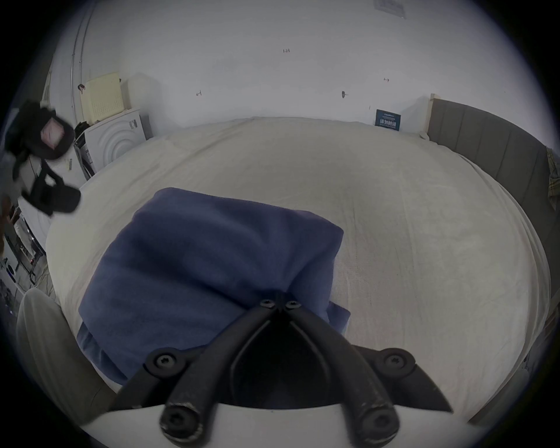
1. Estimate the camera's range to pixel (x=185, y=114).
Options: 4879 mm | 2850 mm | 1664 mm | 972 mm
972 mm
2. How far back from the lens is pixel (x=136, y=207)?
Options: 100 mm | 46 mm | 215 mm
215 mm
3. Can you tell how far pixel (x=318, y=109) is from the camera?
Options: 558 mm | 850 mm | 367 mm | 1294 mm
850 mm
